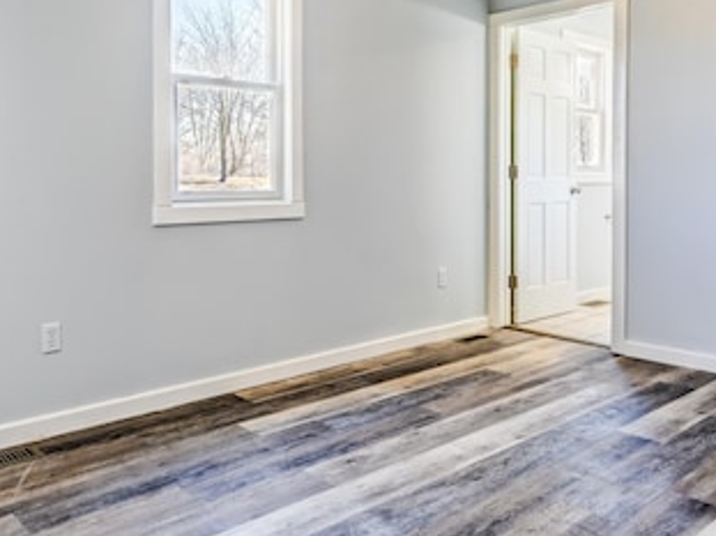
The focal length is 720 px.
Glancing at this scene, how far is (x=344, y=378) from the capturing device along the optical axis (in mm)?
3925

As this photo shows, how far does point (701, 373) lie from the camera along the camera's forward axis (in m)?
4.07

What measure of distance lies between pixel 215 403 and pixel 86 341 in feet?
2.33

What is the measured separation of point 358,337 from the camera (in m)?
4.30

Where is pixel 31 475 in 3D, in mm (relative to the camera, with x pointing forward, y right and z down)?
(2626, -1216, 768)

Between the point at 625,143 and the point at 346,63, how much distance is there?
173 cm

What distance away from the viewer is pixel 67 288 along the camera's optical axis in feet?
9.91

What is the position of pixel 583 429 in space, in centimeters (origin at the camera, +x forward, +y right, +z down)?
(318, 97, 70)

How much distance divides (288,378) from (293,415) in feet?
1.95

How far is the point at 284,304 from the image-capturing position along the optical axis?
12.8ft

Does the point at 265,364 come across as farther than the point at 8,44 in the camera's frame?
Yes

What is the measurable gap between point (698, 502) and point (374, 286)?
7.44ft

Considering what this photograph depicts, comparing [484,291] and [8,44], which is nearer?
[8,44]

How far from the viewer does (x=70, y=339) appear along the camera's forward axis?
305 centimetres

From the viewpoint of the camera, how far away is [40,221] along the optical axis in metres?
2.92

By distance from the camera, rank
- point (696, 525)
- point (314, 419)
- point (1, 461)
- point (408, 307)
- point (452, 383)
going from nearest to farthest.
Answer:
point (696, 525) < point (1, 461) < point (314, 419) < point (452, 383) < point (408, 307)

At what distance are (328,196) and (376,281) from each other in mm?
651

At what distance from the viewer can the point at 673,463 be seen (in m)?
2.80

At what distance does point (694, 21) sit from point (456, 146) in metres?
1.54

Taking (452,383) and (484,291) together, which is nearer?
(452,383)

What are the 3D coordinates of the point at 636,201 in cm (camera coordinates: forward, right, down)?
(435, 165, -40)

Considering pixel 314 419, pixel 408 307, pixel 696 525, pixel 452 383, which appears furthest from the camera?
pixel 408 307

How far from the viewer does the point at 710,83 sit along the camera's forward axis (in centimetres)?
400
